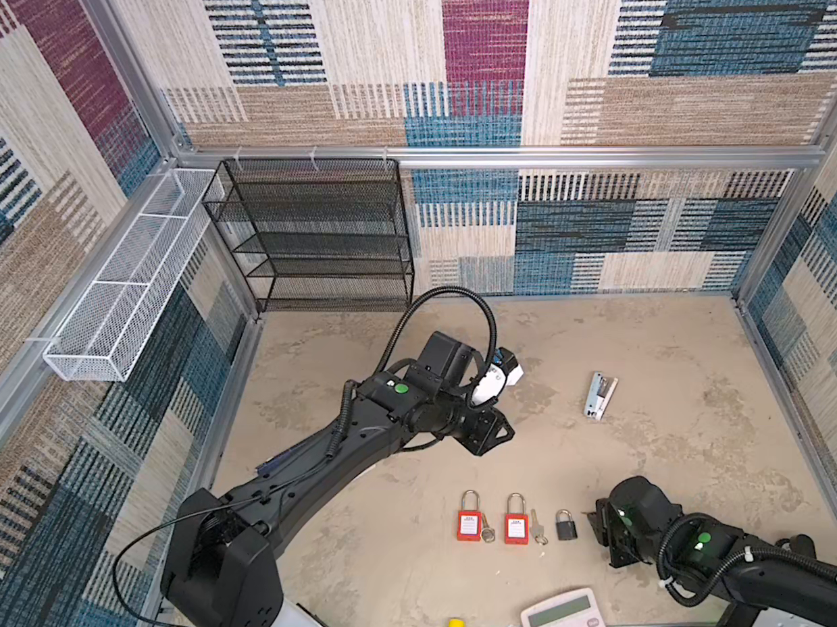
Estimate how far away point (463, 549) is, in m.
0.85
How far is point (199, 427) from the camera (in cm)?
103.1
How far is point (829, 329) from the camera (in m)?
0.99
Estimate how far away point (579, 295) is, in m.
1.28
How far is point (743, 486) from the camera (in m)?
0.93
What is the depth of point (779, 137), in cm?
98.6
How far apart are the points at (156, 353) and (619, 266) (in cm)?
98.3
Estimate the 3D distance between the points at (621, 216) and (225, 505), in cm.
96.1
